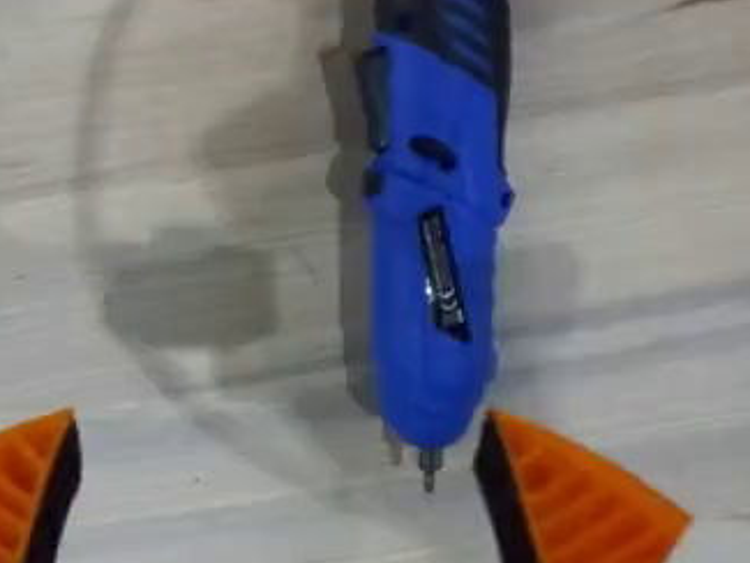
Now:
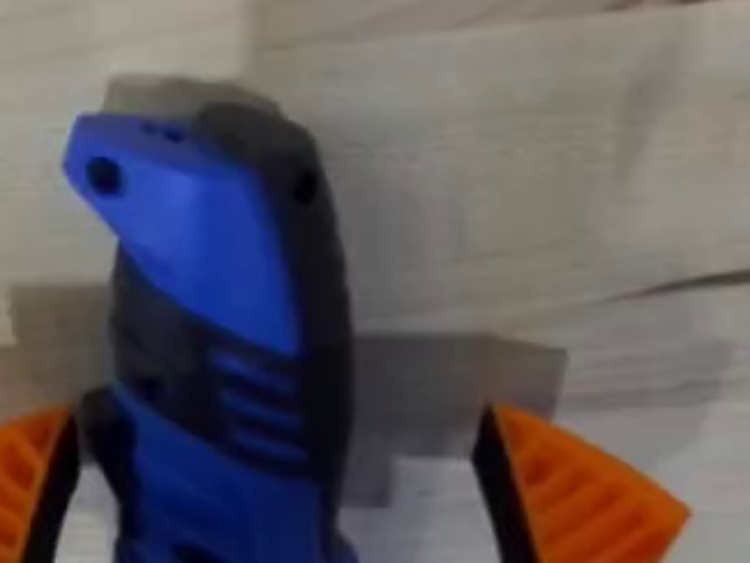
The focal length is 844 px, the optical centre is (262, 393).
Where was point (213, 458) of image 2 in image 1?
[439, 66]
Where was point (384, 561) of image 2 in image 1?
[523, 235]
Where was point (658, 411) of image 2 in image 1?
[693, 97]
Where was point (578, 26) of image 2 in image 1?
out of view
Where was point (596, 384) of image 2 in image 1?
[651, 77]
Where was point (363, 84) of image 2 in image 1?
out of view
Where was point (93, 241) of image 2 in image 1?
out of view
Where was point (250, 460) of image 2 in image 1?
[460, 66]
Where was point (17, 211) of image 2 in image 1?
out of view
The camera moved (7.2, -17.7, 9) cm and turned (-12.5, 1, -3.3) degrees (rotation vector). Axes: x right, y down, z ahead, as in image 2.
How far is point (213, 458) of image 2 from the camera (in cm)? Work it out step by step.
In image 1: (439, 66)
Lens distortion: small
Corrected for the turn = (439, 66) rotated by (12.5, -1, 3.3) degrees = (470, -155)
Parallax in y = -155 - 458 = -613 px
Pixels from centre = -155 - 393 = -548 px
Depth = (focal length · move down - pixels from centre · move ahead) / parallax = (844 · (-17.7) - (-548) · 9) / (-613) = (-14938.8 - (-4932)) / (-613) = -10006.8 / (-613) = 16.3 cm
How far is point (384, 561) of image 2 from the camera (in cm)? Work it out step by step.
In image 1: (523, 235)
Lens distortion: small
Corrected for the turn = (523, 235) rotated by (12.5, -1, 3.3) degrees = (538, 51)
Parallax in y = 51 - 561 = -510 px
Pixels from centre = 51 - 393 = -342 px
Depth = (focal length · move down - pixels from centre · move ahead) / parallax = (844 · (-17.7) - (-342) · 9) / (-510) = (-14938.8 - (-3078)) / (-510) = -11860.8 / (-510) = 23.3 cm
